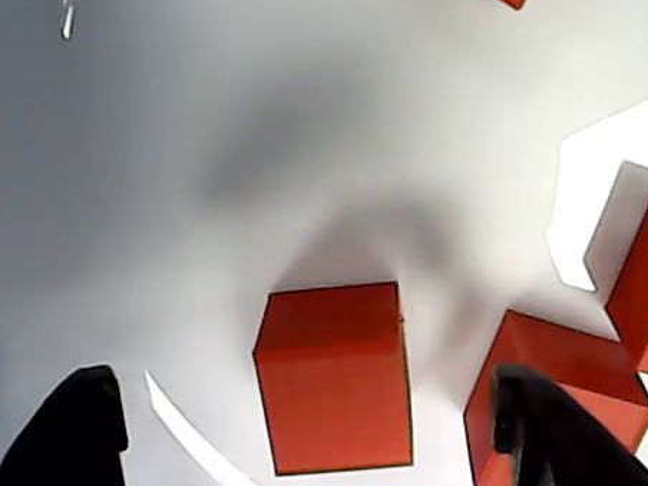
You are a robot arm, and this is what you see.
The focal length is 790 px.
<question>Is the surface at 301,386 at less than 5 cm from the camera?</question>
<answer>no</answer>
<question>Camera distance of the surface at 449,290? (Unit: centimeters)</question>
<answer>About 12.2 cm from the camera.</answer>
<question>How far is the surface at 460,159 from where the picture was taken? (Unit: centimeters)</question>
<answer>That's 11.6 cm.</answer>
